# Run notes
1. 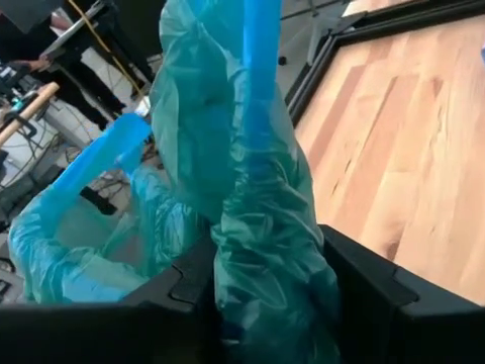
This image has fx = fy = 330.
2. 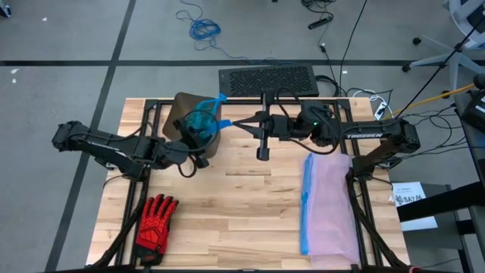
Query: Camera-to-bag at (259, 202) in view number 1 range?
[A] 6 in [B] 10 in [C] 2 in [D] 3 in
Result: D
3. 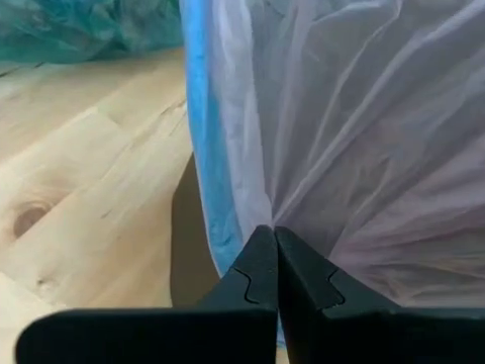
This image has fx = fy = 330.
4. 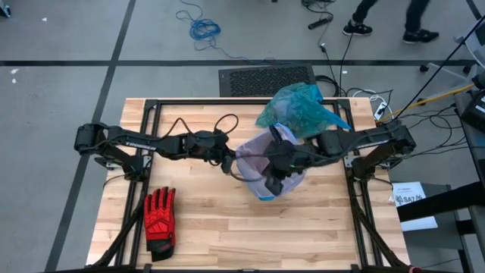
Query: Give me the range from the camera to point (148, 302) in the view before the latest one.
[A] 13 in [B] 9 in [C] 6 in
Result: B
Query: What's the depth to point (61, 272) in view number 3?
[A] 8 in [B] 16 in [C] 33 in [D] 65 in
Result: A
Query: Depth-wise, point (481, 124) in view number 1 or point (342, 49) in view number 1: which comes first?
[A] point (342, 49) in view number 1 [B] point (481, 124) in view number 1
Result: B
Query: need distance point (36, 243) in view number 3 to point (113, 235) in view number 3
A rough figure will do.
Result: 2 in
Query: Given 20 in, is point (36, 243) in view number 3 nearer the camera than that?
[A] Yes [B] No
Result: A
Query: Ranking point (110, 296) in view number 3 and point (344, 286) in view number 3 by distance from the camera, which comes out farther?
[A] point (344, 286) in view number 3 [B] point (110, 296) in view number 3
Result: B
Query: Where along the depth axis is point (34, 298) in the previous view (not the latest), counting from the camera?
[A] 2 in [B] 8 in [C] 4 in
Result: B
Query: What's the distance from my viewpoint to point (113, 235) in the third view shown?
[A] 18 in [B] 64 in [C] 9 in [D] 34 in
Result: C
